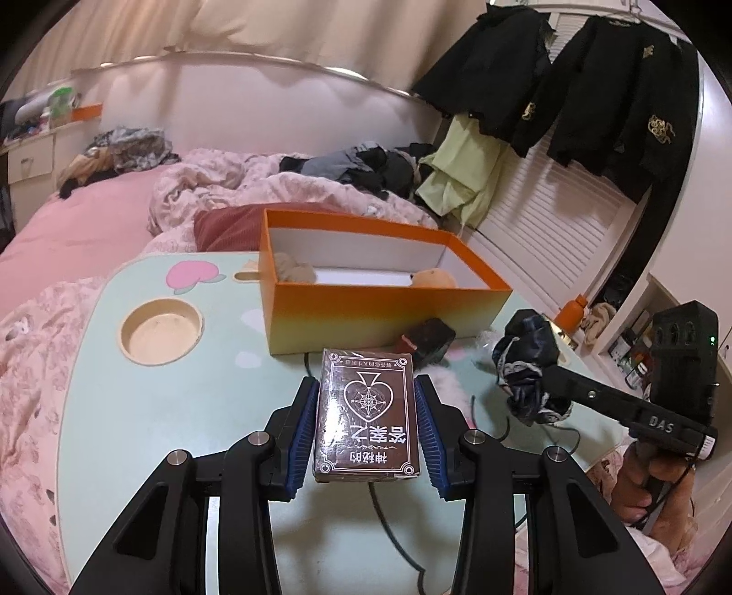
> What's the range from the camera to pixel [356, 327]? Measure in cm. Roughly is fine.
21
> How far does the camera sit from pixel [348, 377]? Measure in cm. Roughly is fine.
11
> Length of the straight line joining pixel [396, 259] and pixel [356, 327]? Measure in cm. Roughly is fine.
15
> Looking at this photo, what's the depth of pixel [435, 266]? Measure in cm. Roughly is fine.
37
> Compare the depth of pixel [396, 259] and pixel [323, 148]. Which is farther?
pixel [323, 148]
